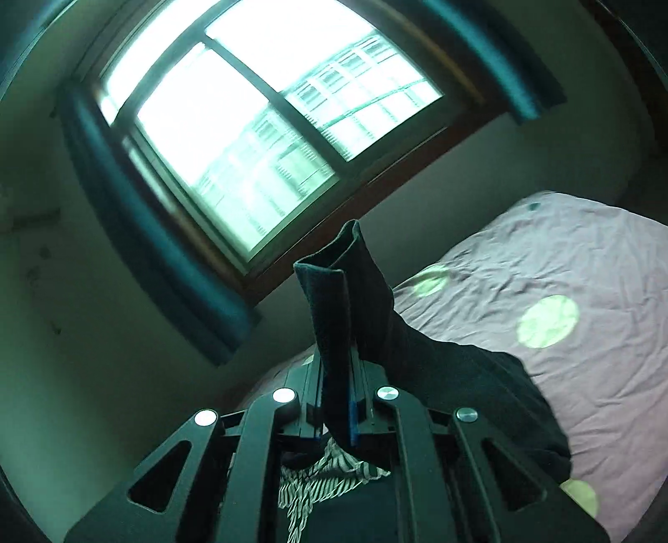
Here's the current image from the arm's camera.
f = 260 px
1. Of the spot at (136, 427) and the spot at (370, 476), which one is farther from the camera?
That would be the spot at (136, 427).
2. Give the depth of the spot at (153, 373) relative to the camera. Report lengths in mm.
I'd say 1064 millimeters.
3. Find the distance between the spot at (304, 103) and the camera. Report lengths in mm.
Close to 727 millimeters.
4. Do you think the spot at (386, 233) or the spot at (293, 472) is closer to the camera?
That's the spot at (293, 472).
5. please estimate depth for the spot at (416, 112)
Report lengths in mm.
About 684 millimeters.
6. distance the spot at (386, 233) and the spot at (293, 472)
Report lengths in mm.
About 673 millimeters apart.
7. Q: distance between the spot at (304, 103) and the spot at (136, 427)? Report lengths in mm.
Around 1574 millimeters, point to point.
